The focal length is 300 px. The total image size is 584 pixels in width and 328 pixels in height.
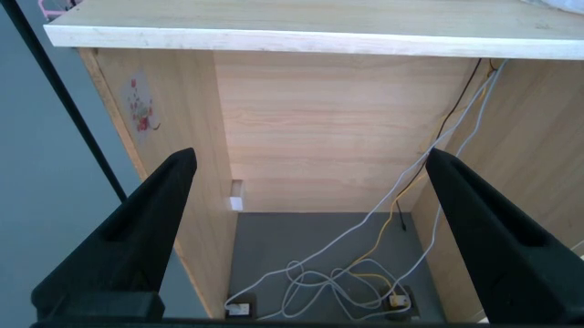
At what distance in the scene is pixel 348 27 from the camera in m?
0.219

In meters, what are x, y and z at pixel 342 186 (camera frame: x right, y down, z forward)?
(0.170, 0.062, 1.028)

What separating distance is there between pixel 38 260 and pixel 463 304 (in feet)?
4.438

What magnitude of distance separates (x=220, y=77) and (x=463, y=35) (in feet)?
1.788

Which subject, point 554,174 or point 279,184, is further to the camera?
point 279,184

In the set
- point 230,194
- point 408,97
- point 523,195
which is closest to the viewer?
point 523,195

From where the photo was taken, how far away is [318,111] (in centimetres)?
77.8

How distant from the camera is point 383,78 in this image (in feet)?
2.383

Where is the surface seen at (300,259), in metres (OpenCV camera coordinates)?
(0.029, 0.314, 1.046)

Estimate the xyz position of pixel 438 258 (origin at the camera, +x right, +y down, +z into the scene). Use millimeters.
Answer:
(479, 297, 998)

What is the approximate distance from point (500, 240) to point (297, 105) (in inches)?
27.19

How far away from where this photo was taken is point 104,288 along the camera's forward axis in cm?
7.0

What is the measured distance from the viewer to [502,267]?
87mm

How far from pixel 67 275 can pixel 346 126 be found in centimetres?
79.5

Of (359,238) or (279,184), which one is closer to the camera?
(279,184)

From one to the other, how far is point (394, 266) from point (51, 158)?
1247 millimetres

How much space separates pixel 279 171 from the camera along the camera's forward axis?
0.935 metres

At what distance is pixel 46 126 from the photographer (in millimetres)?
1041

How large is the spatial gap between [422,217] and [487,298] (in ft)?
3.481

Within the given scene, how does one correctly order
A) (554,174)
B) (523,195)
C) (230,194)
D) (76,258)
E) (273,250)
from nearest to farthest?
(76,258)
(554,174)
(523,195)
(230,194)
(273,250)

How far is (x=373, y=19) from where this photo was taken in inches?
9.12

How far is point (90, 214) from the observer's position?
111.4 cm
